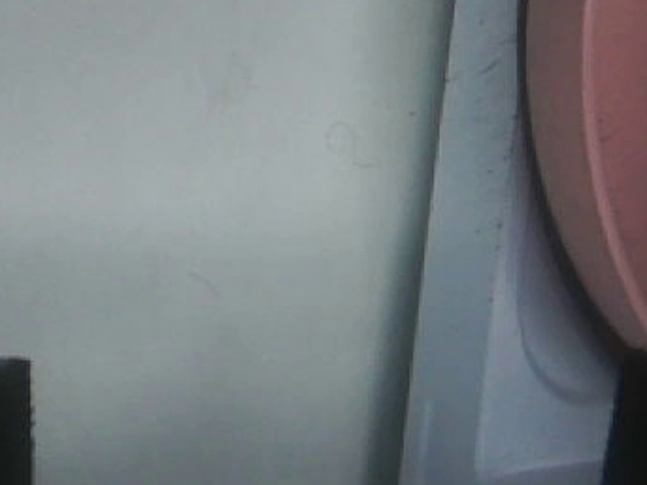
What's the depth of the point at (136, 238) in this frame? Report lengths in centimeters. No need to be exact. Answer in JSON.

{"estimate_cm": 23}

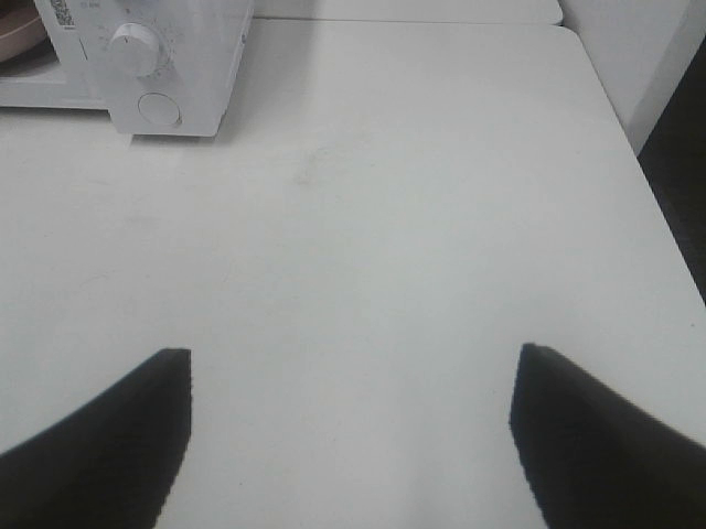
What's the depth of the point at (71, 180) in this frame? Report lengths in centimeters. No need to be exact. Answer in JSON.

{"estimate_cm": 50}

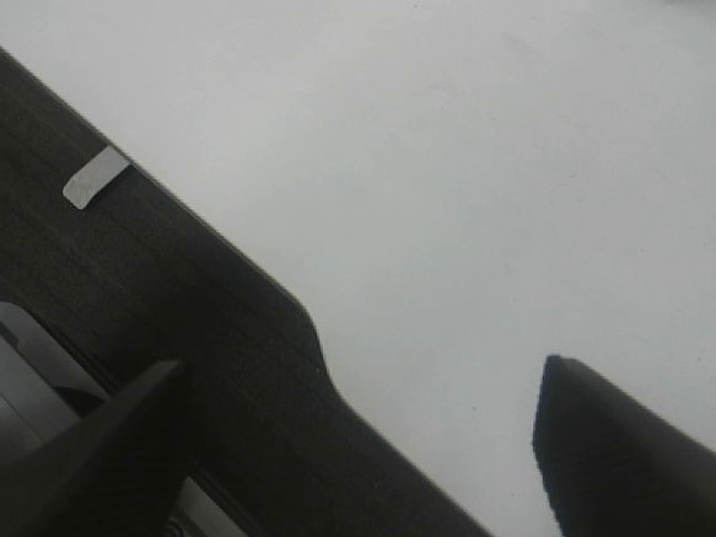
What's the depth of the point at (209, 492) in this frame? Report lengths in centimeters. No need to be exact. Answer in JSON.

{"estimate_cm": 76}

